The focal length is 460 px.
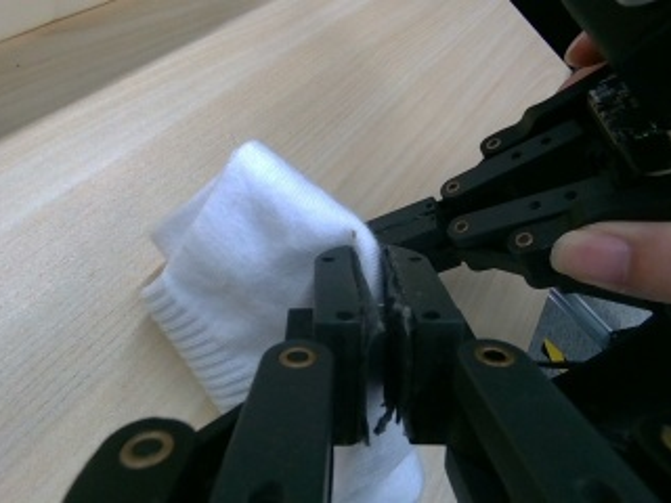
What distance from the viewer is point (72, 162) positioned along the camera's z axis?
0.156 m

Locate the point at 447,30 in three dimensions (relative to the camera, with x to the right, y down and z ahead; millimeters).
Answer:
(76, -151, 309)

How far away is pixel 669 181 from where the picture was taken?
0.115 m

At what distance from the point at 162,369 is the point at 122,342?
0.015m

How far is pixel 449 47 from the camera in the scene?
30.3 centimetres

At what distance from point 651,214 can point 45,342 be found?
17.2 centimetres

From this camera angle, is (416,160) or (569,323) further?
(569,323)

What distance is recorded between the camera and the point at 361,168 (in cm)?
22.3

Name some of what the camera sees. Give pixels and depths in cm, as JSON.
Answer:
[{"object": "sock", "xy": [244, 260], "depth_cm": 10.1}]

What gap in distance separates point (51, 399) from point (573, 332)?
4.219ft

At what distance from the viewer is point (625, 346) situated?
358 millimetres

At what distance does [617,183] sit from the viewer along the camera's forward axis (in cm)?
12.4

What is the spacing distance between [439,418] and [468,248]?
0.083m

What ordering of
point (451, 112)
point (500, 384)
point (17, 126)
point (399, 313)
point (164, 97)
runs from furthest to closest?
point (451, 112)
point (164, 97)
point (17, 126)
point (399, 313)
point (500, 384)

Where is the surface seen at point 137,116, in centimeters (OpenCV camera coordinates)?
(-7.6, -5.2, 17.4)

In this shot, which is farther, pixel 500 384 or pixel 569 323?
pixel 569 323

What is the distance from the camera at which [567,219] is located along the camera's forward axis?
0.129 meters

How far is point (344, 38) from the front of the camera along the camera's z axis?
25.3 cm
